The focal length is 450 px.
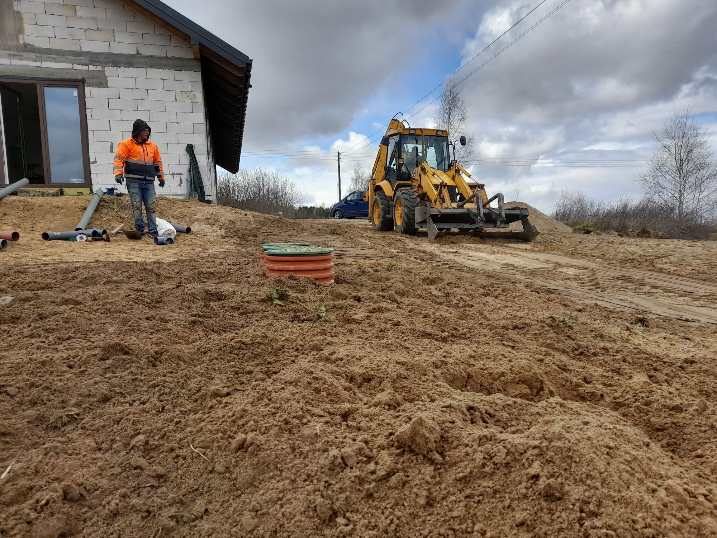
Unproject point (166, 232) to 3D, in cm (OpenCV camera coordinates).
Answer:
(-342, -64, 804)

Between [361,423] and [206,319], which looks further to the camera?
[206,319]

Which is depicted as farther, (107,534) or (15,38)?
(15,38)

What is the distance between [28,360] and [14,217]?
7.87m

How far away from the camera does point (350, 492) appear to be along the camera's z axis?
1.68 m

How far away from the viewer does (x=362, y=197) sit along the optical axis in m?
23.2

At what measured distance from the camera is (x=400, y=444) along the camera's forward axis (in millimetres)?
1871

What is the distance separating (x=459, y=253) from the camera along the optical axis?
893 cm

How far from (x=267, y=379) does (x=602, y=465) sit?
166 centimetres

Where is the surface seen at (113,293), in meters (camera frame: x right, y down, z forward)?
(-2.12, 0.21, 3.90)

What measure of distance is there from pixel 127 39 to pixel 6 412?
11.2 metres

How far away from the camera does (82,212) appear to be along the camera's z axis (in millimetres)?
9070

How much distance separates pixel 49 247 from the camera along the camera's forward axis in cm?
675

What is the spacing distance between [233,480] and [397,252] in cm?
694

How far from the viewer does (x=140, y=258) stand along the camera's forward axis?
21.0 ft

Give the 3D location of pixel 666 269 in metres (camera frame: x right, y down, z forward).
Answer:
(5.36, 0.00, 7.83)

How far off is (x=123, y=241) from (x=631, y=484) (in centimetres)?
817

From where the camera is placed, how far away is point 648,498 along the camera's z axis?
151 cm

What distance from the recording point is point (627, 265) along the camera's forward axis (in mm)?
8320

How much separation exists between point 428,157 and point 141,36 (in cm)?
795

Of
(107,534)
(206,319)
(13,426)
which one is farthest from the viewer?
(206,319)

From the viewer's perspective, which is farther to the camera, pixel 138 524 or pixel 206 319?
pixel 206 319

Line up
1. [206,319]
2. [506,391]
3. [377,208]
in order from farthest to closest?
1. [377,208]
2. [206,319]
3. [506,391]
